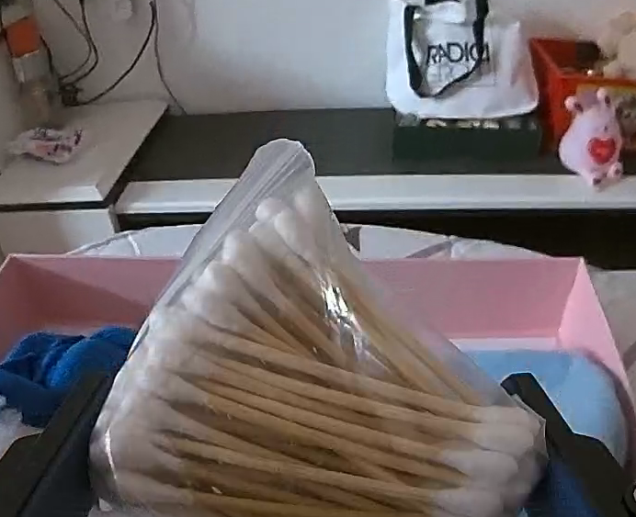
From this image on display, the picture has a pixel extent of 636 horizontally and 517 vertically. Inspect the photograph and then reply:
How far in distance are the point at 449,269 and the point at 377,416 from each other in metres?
0.175

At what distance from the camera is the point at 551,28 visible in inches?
44.06

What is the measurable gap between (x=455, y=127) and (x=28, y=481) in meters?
1.095

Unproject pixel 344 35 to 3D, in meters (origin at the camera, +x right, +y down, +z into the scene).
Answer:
(0.059, -0.487, 1.174)

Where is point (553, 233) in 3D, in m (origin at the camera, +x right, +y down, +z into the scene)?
(0.449, -0.044, 1.016)

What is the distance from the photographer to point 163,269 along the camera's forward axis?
0.889 ft

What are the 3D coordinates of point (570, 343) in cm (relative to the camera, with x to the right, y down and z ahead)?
(12.2, 4.2, 25.4)

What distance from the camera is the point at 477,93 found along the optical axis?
1057mm

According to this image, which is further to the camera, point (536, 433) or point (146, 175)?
point (146, 175)

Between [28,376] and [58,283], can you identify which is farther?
[58,283]

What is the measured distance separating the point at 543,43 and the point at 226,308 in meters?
1.232

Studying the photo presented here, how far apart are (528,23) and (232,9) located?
65.4 centimetres

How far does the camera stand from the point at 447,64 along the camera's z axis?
1.049 meters

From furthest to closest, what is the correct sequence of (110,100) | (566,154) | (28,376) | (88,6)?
(110,100) → (88,6) → (566,154) → (28,376)

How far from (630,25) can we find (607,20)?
0.288 feet

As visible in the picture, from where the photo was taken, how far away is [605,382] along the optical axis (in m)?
0.194

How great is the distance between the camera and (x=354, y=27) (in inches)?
45.69

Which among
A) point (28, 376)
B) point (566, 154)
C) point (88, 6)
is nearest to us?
point (28, 376)

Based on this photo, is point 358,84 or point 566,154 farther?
point 358,84

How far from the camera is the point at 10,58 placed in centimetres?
110.4

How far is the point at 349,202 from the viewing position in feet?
3.232

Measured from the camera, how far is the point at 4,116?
1106 mm

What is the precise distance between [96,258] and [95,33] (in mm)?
1134
